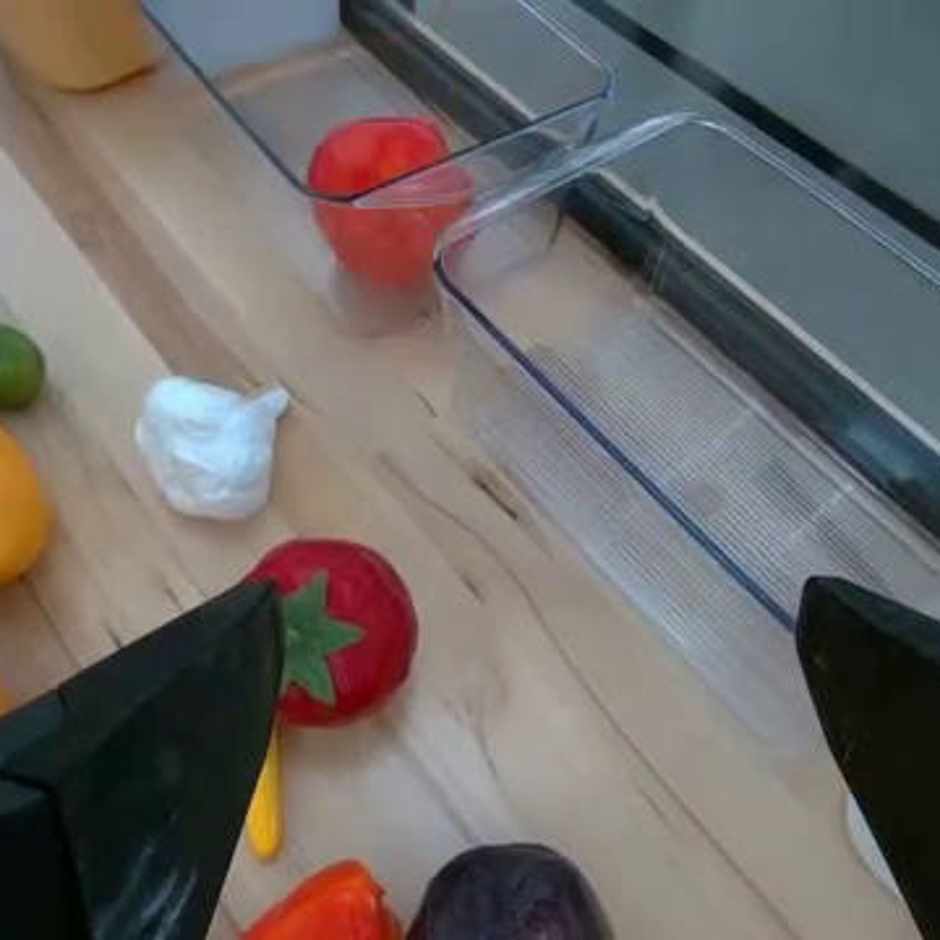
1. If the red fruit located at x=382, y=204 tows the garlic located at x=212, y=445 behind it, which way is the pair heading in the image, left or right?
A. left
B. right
B. right
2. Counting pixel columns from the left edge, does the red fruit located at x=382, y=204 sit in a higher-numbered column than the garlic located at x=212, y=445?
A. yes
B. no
A. yes
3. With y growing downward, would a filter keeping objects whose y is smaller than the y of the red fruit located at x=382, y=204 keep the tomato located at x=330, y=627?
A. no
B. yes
A. no
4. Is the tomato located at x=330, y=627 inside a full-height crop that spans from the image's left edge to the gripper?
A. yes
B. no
A. yes
